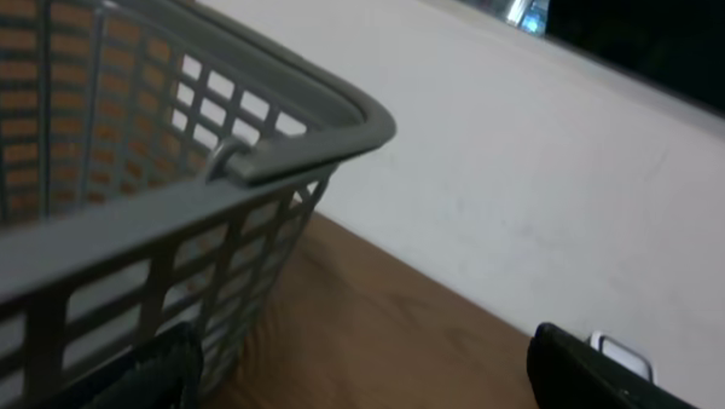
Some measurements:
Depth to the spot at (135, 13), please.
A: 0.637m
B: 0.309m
B
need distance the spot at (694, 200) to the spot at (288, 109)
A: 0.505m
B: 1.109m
A
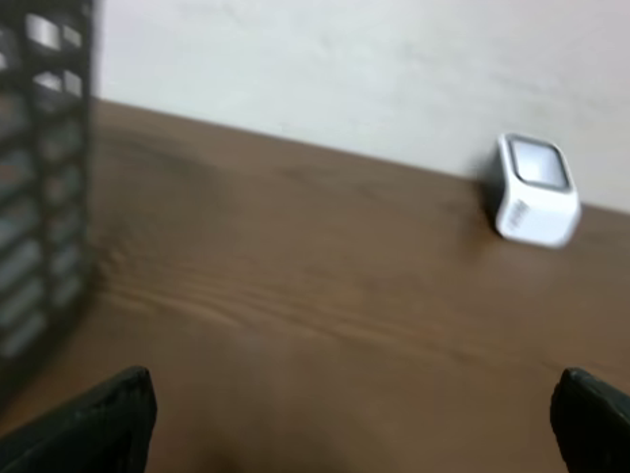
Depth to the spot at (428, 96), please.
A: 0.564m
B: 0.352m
A
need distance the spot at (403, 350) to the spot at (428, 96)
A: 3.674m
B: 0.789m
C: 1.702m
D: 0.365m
D
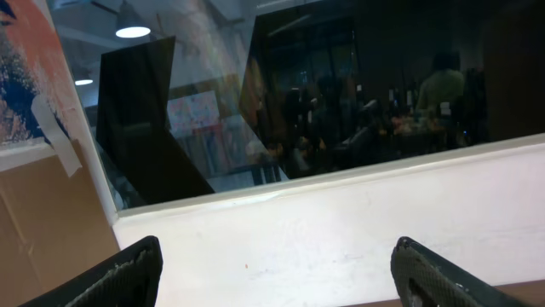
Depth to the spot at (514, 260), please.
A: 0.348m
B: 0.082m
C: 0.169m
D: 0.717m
D
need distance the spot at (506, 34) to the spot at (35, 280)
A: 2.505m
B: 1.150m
B
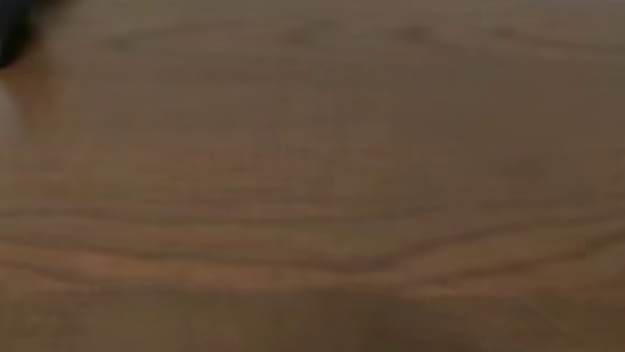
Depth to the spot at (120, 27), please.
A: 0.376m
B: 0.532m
B
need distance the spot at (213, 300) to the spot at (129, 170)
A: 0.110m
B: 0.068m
A
